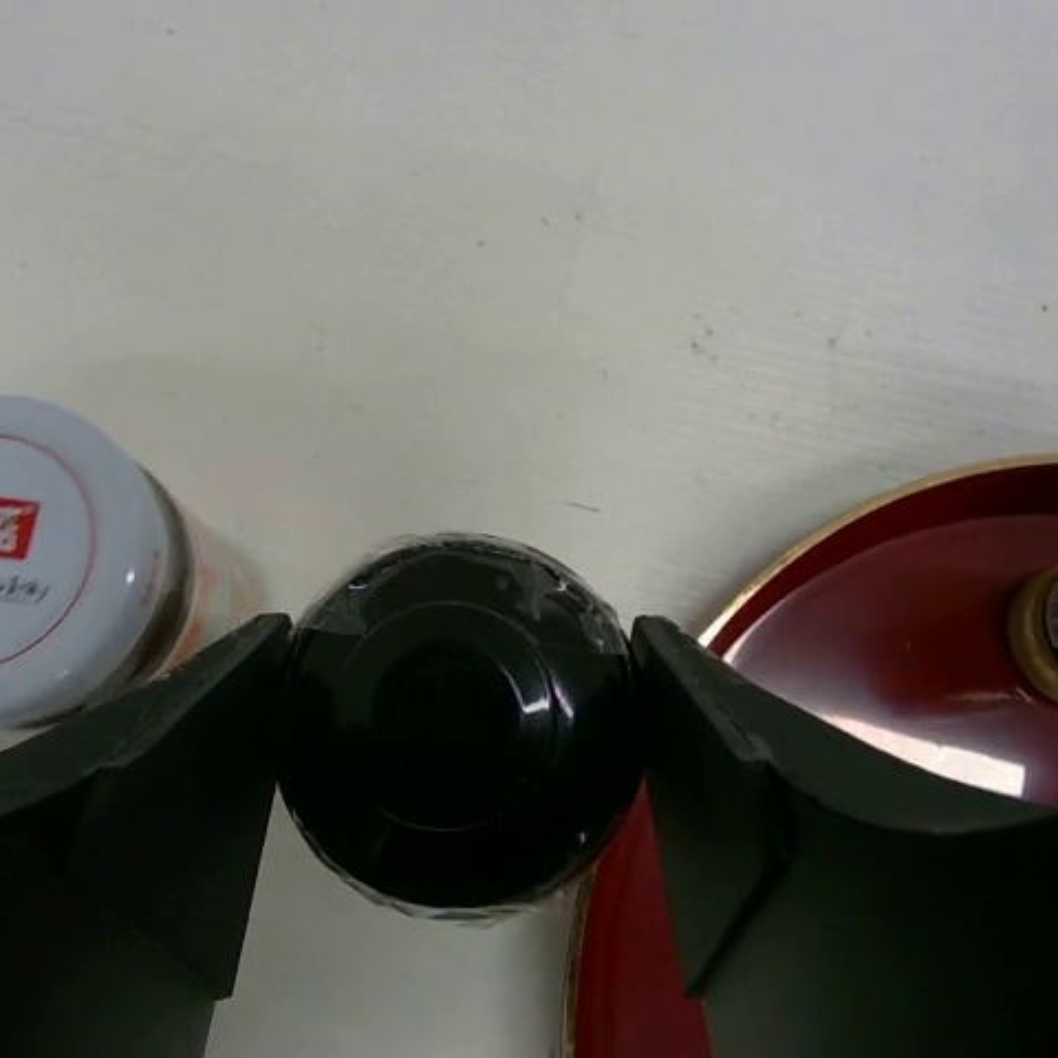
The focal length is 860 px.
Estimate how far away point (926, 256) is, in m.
0.283
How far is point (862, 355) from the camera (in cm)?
27.3
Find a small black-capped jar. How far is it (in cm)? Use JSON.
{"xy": [463, 750], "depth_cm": 11.4}
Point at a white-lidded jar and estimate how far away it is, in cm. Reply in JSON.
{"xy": [7, 574], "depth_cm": 15.3}
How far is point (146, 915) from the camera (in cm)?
8.8
